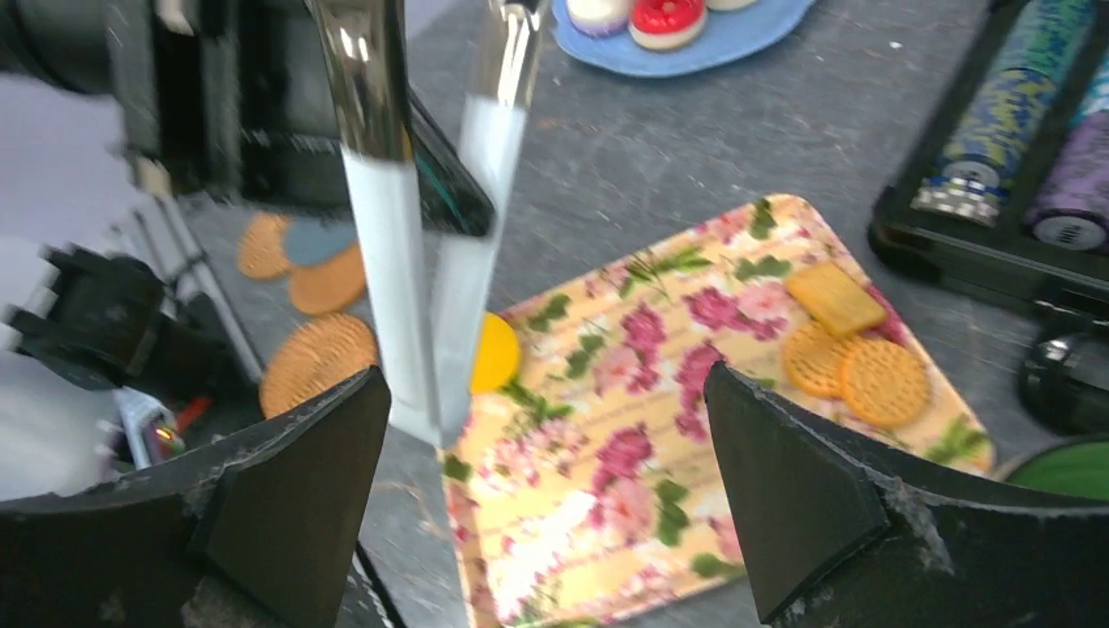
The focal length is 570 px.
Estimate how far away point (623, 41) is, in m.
0.536
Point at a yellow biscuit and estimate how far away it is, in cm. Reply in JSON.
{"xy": [821, 287], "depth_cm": 34.9}
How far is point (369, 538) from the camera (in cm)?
38.3
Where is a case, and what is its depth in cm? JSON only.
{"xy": [1025, 275], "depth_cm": 29.1}
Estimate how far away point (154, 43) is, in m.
0.149
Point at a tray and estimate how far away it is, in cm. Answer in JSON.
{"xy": [594, 424], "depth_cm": 36.6}
